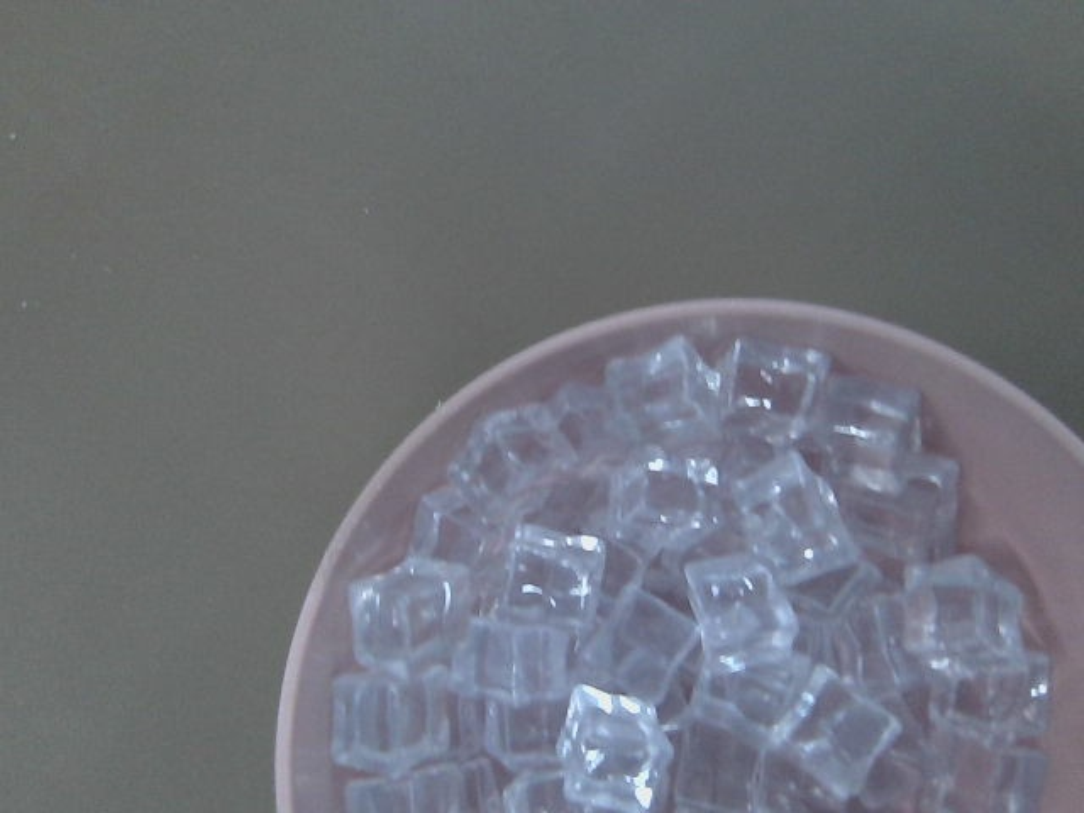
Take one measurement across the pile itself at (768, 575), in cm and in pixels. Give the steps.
Physical size ≈ 15.4 cm
Opposite edges: (380, 575), (996, 575)
Apparent size = 996 - 380 = 616 px
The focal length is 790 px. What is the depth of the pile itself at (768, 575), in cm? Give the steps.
Depth = focal length * physical size / apparent size = 790 * 15.4 / 616 = 19.8 cm
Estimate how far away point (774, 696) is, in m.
0.206
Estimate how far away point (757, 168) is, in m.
0.287
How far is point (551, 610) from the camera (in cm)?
20.5
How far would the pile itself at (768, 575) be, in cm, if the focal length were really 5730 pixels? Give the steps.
Depth = focal length * physical size / apparent size = 5730 * 15.4 / 616 = 143.2 cm
